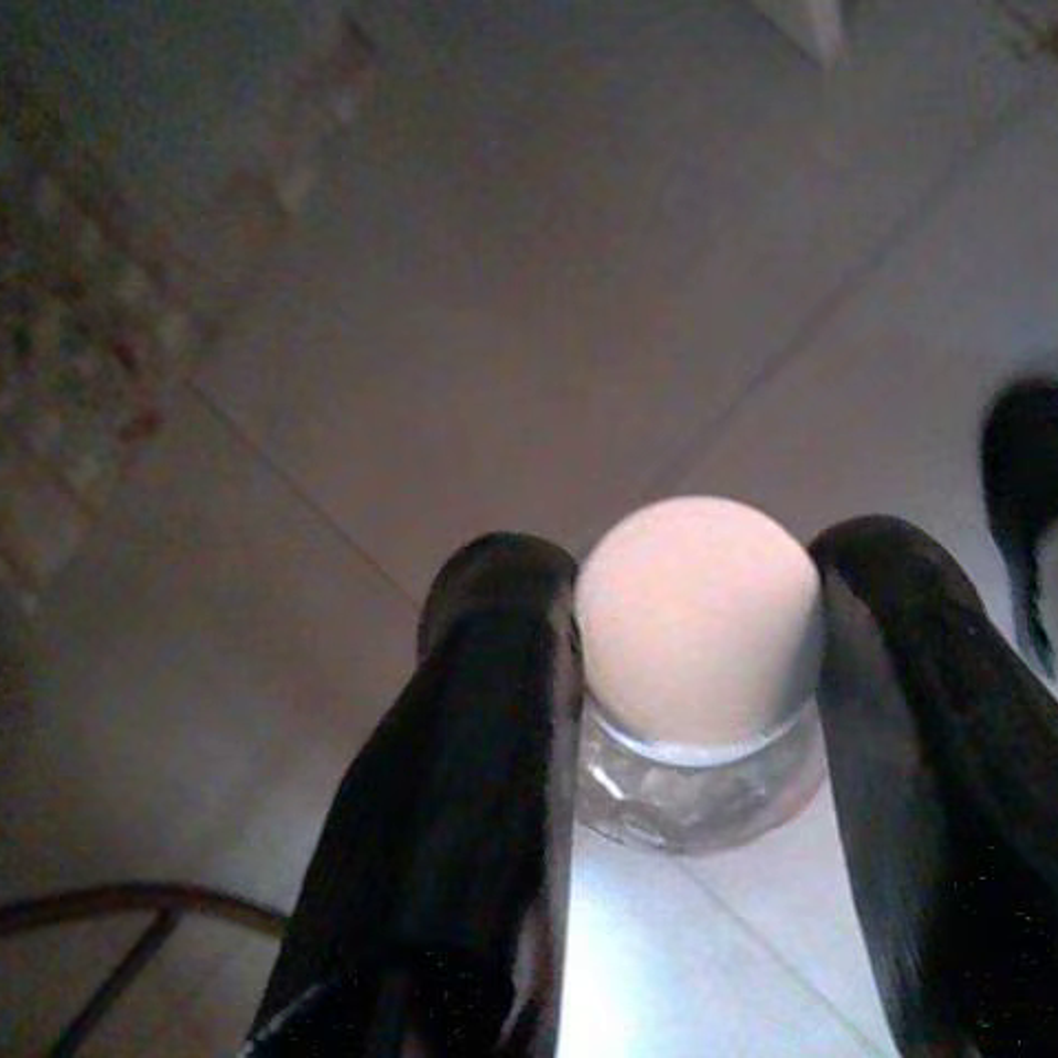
true width of the pale round lid (mm)	25
